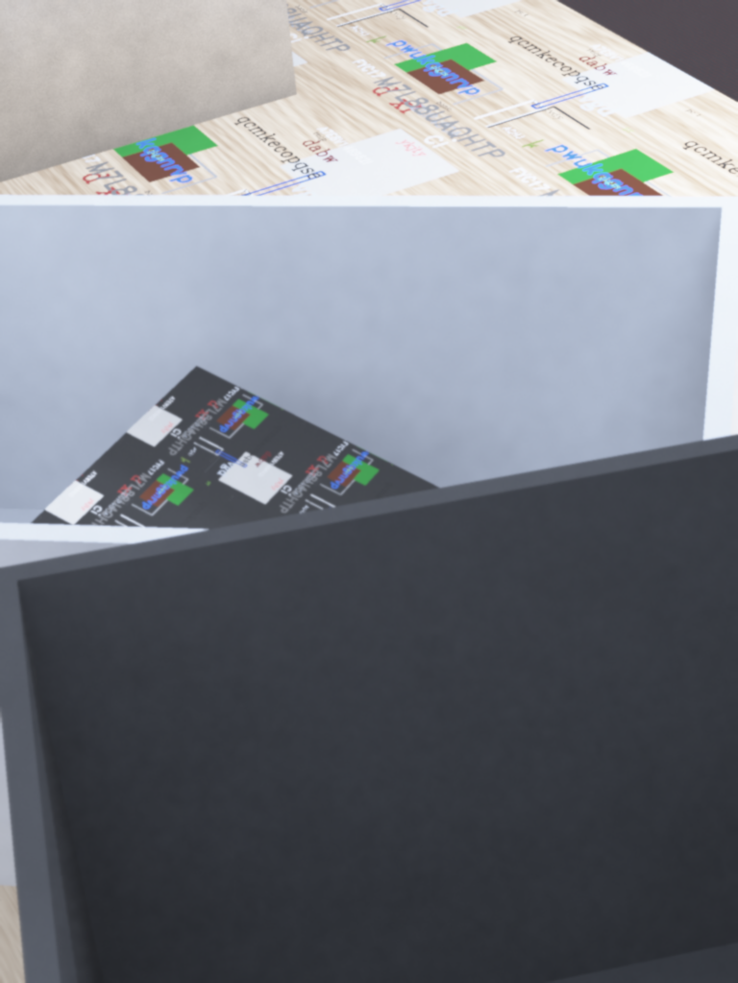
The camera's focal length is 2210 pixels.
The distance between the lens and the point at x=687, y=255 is 942 mm.
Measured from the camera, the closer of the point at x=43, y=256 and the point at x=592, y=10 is the point at x=43, y=256.
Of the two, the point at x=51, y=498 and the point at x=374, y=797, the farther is the point at x=51, y=498.
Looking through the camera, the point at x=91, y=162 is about 1408 mm away.
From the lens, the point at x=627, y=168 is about 1338 mm away.
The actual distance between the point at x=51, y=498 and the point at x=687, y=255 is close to 337 mm.
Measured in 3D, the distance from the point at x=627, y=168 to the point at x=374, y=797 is 693 mm.
